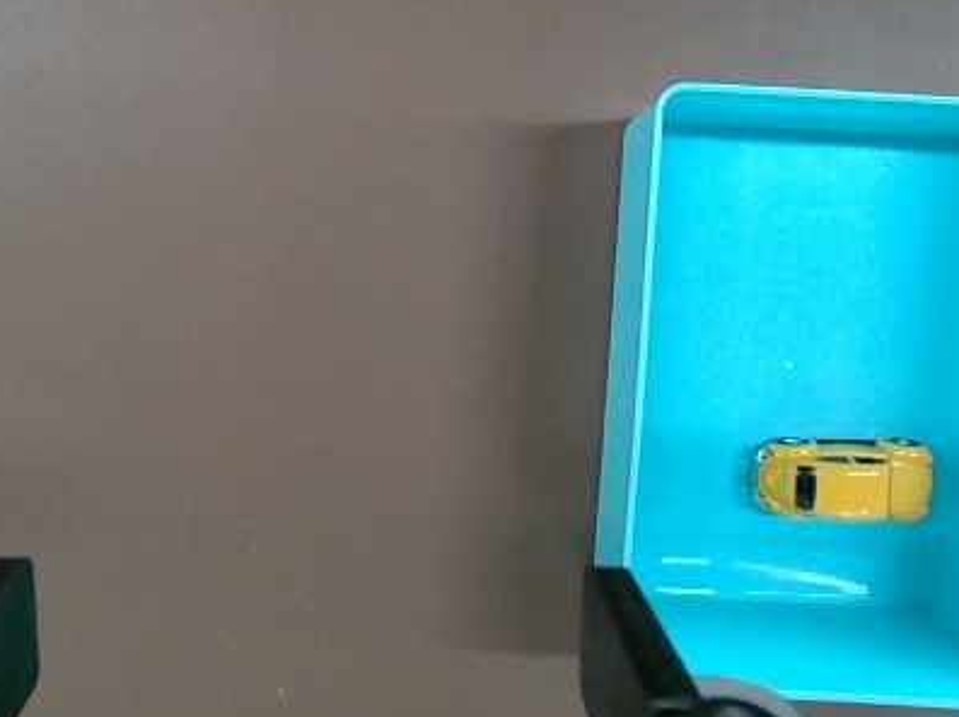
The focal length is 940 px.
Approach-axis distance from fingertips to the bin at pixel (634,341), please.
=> Approx. 323 mm.
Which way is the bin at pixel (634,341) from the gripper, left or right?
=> Right, I think.
